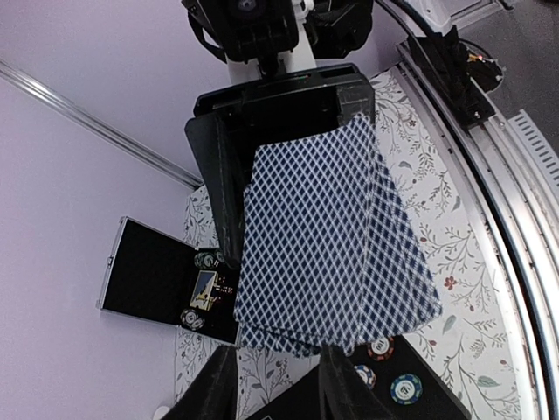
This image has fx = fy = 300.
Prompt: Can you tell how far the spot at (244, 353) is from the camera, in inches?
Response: 21.0 inches

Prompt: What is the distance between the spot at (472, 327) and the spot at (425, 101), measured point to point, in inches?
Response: 16.2 inches

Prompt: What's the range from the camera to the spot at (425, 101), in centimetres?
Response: 50.3 centimetres

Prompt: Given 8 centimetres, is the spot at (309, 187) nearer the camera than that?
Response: No

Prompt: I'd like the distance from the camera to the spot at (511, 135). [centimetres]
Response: 36.4 centimetres

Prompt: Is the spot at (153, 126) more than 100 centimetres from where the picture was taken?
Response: No

